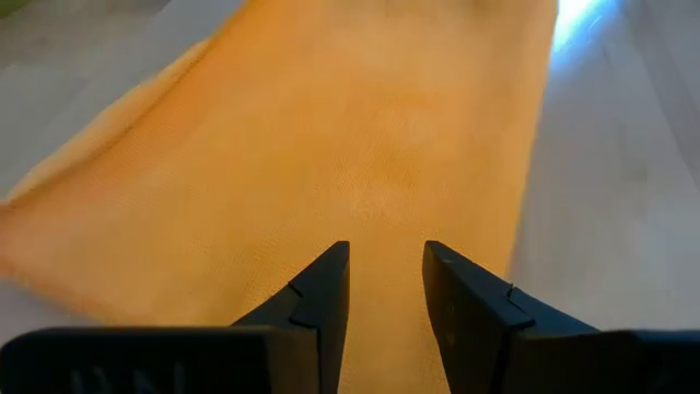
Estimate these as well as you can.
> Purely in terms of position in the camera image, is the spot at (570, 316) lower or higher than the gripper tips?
lower
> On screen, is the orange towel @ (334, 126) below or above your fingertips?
above
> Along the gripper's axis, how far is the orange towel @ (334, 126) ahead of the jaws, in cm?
8.9 centimeters
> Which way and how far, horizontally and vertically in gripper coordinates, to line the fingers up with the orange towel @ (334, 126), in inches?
left: 0.8 inches and up: 1.1 inches
